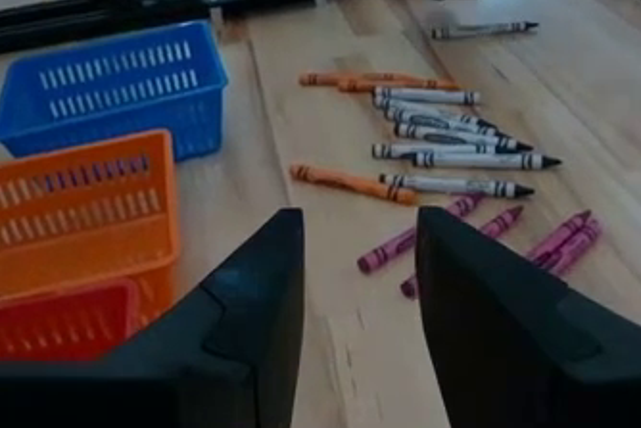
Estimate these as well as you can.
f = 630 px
If someone looks at this photo as it is, which side, right or left, should they search for the orange basket at pixel 43,221?

Left

If arms enter from the left and right edges of the photo and the nearer arm always does the grasp, should the right arm take the magenta crayon at pixel 503,221?

Yes

